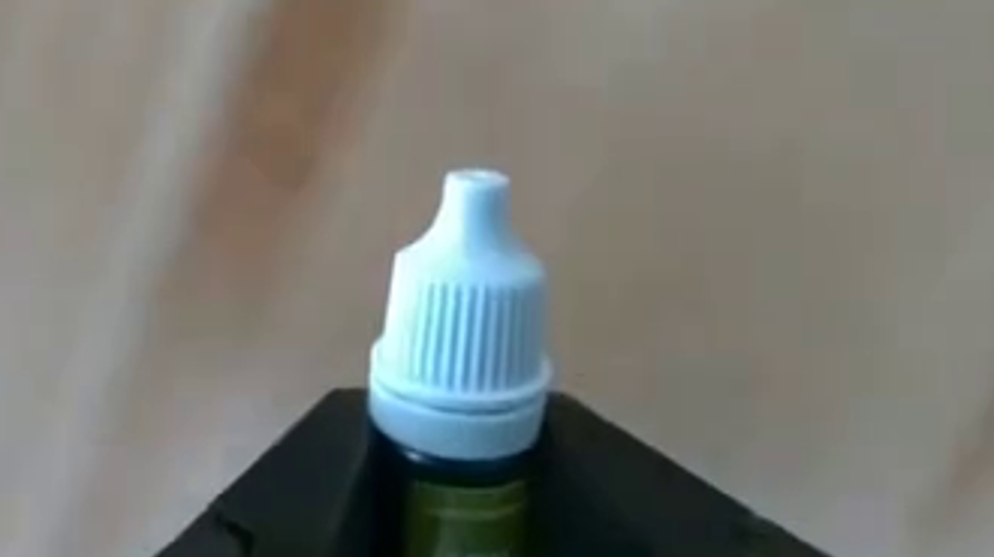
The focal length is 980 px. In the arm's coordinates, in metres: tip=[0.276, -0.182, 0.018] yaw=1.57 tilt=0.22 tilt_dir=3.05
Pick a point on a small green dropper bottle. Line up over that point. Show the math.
Small green dropper bottle: at (456, 543)
Spot straight below the gripper: (464, 444)
Gap right in the image ≈ -0.002 m
Gap up in the image ≈ -0.005 m
Image right, in the arm's axes = (cos(yaw), sin(yaw)) = (cos(1.57), sin(1.57)) = (0.001, 1.000)
Image up, in the arm's axes = (-sin(yaw), cos(yaw)) = (-1.000, 0.001)
Move = gap right * image right + gap up * image up = -0.002 * (0.001, 1.000) + (-0.005) * (-1.000, 0.001) = (0.005, -0.002) m
Goal = tip + move = (0.276, -0.182) + (0.005, -0.002) = (0.281, -0.184) m
Distance to move = sqrt(0.005^2 + (-0.002)^2) = 0.005 m
Lined up before moving (within 0.02 m)? 0.005 < 0.02, so yes
